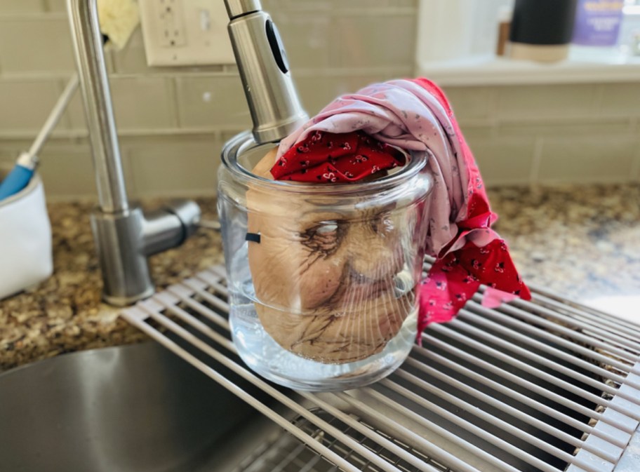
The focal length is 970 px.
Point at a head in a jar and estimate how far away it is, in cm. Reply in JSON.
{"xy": [329, 271], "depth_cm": 78.4}
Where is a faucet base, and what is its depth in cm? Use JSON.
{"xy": [137, 246], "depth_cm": 97.0}
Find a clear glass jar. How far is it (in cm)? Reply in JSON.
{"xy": [321, 271], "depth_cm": 78.4}
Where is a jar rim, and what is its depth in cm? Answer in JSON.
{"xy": [310, 187], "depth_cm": 76.4}
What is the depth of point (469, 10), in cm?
119.7
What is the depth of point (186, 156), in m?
1.182
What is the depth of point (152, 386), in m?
0.970
